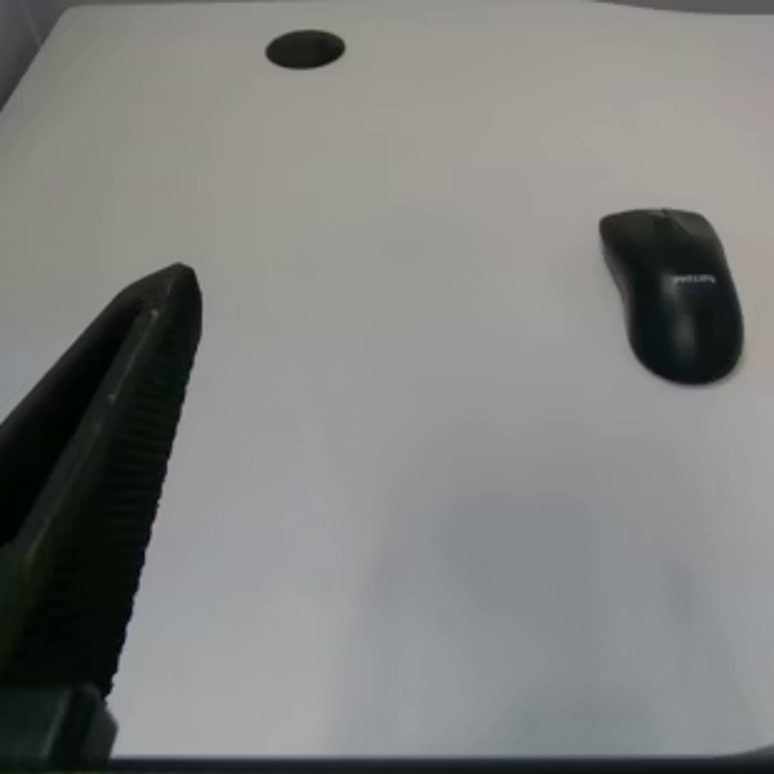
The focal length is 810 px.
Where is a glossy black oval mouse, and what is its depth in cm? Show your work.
Pixel: (672, 293)
Opposite edges: (624, 310), (729, 277)
Size in pixels = √((729 - 624)² + (310 - 277)²) = 110 px
Real size ≈ 5.1 cm
Depth = focal length · real size / size in pixels = 810 · 5.1 / 110 = 37.6 cm
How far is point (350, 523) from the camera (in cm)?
33.1
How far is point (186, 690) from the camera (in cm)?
28.4
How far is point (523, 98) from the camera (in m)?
0.559
